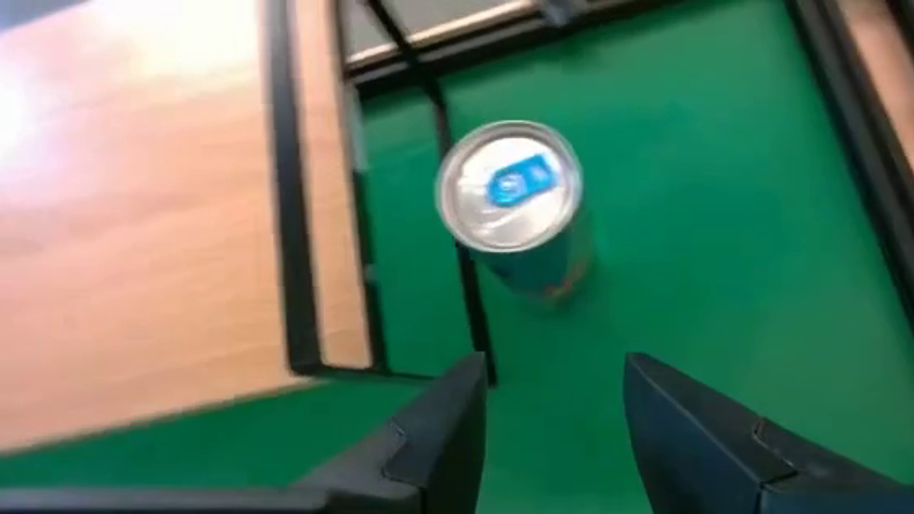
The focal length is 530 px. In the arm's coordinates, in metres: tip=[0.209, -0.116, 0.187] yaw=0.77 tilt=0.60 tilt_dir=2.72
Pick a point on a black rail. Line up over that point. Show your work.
Black rail: pixel (887, 179)
Spot straight below the gripper: (624, 391)
Gap right in the image ≈ 0.146 m
Gap up in the image ≈ 0.113 m
Image right, in the arm's axes = (cos(yaw), sin(yaw)) = (cos(0.77), sin(0.77)) = (0.718, 0.696)
Image up, in the arm's axes = (-sin(yaw), cos(yaw)) = (-0.696, 0.718)
Move = gap right × image right + gap up × image up = 0.146 × (0.718, 0.696) + 0.113 × (-0.696, 0.718) = (0.026, 0.183) m
Target = tip + move = (0.209, -0.116) + (0.026, 0.183) = (0.235, 0.067) m
Distance to move = √(0.026² + 0.183²) = 0.185 m
Lined up already (within 0.02 m)? 0.185 ≥ 0.02, so no
